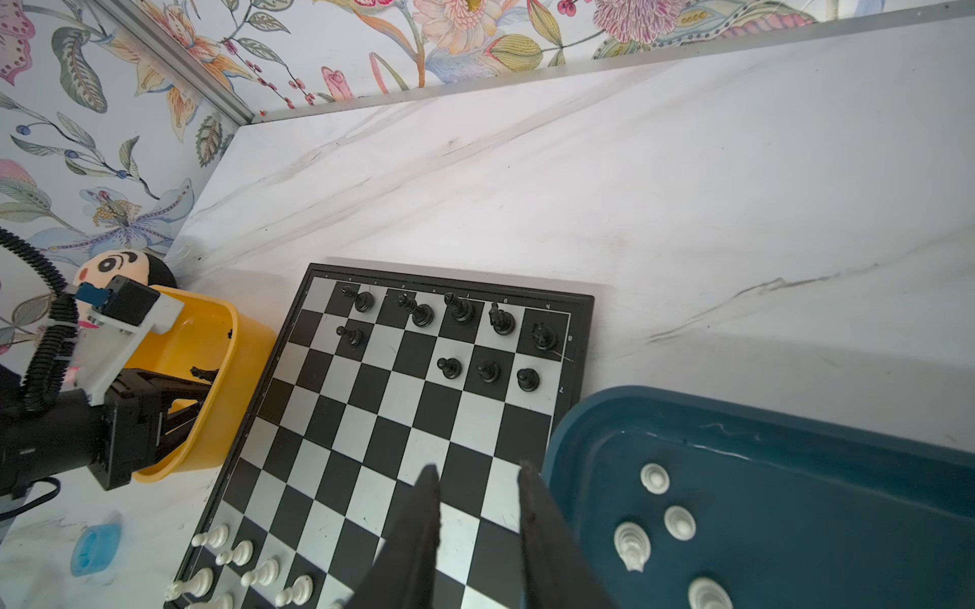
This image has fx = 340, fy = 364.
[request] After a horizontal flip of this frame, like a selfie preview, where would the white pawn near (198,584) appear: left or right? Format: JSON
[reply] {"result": "right"}
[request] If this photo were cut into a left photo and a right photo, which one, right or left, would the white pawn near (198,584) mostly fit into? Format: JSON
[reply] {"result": "left"}
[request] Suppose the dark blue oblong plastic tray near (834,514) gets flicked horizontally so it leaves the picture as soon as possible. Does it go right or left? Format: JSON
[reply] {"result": "right"}
